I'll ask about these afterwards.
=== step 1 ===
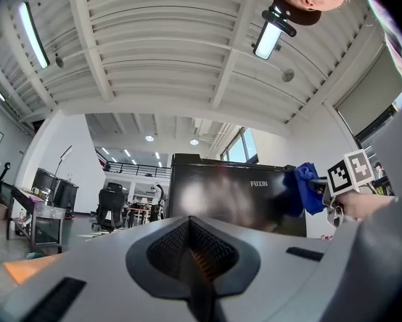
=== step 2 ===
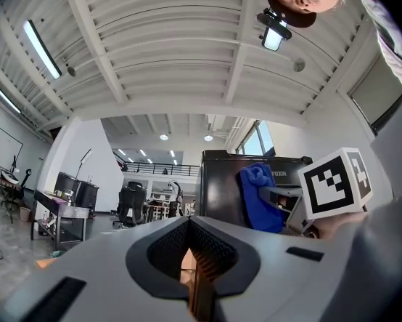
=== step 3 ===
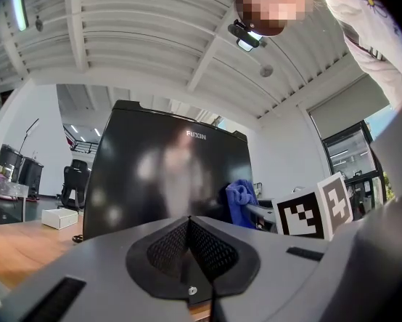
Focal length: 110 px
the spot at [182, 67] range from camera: 1.5 m.
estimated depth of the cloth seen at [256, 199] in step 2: 0.2 m.
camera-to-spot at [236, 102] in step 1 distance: 1.9 m.
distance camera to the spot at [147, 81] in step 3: 1.4 m.
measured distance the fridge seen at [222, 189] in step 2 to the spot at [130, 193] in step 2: 2.1 m.
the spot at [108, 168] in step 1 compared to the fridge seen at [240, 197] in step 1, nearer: The fridge seen at [240, 197] in step 1.
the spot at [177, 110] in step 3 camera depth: 5.2 m.
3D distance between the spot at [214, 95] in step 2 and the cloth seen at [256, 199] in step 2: 2.1 m.
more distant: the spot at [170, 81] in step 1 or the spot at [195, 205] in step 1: The spot at [170, 81] in step 1.
